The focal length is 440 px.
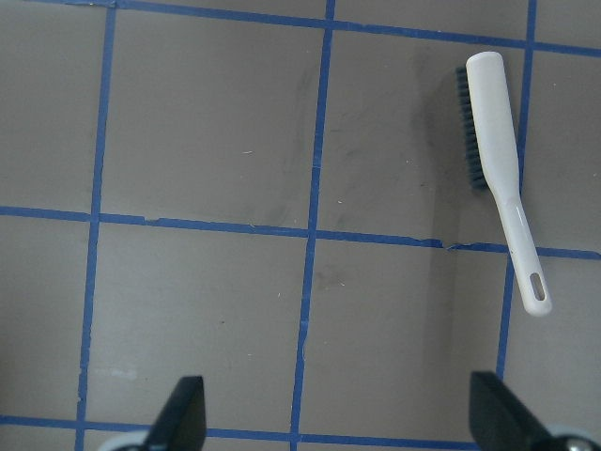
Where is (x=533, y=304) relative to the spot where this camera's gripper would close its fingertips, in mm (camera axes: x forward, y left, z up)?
(262, -213, -18)

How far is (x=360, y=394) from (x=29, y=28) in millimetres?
554

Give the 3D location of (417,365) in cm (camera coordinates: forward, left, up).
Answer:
(51.0, -13.5, -16.1)

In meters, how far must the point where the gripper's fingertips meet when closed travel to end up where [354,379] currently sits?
0.37

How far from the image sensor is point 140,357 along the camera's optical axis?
49.4cm

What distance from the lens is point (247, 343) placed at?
1.638 feet

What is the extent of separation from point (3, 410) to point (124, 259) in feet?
0.72

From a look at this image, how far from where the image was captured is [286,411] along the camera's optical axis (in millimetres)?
504

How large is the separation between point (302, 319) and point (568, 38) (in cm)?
45.0

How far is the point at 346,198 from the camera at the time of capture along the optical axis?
0.50 meters

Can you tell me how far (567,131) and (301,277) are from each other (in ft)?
1.16

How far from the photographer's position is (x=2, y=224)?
482mm

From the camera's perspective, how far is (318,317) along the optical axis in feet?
1.65

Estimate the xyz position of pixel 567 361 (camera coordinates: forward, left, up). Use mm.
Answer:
(518, -317, -160)

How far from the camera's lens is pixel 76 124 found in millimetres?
482

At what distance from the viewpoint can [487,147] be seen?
453 millimetres

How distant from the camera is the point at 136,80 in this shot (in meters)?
0.48

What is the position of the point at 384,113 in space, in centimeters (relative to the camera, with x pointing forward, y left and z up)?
(49.8, -9.5, 13.0)

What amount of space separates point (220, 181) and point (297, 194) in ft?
0.29

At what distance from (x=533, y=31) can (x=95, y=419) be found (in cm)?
67.3

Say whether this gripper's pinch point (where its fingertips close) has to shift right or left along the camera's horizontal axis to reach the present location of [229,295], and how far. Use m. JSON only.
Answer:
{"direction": "left", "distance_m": 0.094}

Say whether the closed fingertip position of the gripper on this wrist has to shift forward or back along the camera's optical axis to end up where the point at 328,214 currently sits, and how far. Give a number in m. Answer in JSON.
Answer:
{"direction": "forward", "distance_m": 0.338}
